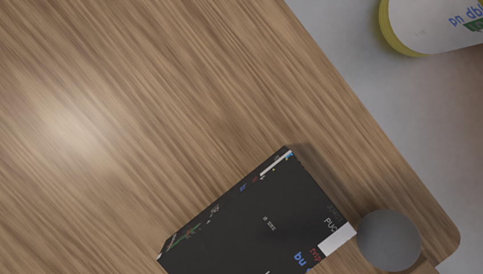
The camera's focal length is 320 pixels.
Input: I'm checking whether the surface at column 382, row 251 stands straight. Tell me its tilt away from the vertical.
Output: 54°
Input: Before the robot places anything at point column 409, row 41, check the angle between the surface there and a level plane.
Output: 90°
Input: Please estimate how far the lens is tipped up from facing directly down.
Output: 6°
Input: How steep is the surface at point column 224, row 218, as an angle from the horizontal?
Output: 0°
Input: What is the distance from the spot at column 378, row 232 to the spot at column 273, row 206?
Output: 7 centimeters
